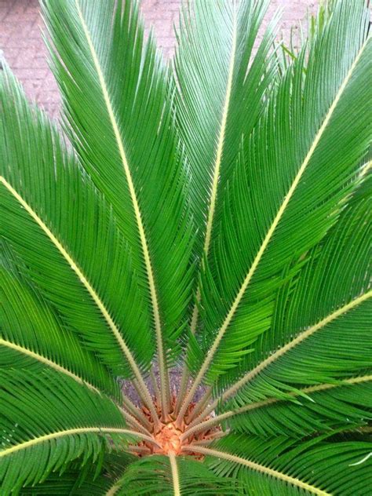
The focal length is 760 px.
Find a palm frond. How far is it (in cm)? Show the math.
Pixel: (172, 479)
Edges: (122, 477), (238, 483)
Apparent size = sqrt((238 - 122)**2 + (483 - 477)**2) = 116 px
Actual size ~ 19.8 cm
Distance = focal length * actual size / apparent size = 760 * 19.8 / 116 = 129.7 cm
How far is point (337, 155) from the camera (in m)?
1.355
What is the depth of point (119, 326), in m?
1.463
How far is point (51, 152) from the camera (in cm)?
135.9
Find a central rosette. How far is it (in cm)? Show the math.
Pixel: (169, 439)
Edges: (165, 454), (173, 422)
Apparent size = sqrt((173 - 165)**2 + (454 - 422)**2) = 33 px
Actual size ~ 6.8 cm
Distance = focal length * actual size / apparent size = 760 * 6.8 / 33 = 156.6 cm
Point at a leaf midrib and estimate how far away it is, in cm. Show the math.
Pixel: (277, 221)
Edges: (197, 384), (366, 40)
Apparent size = sqrt((366 - 197)**2 + (384 - 40)**2) = 383 px
Actual size ~ 70.8 cm
Distance = focal length * actual size / apparent size = 760 * 70.8 / 383 = 140.5 cm
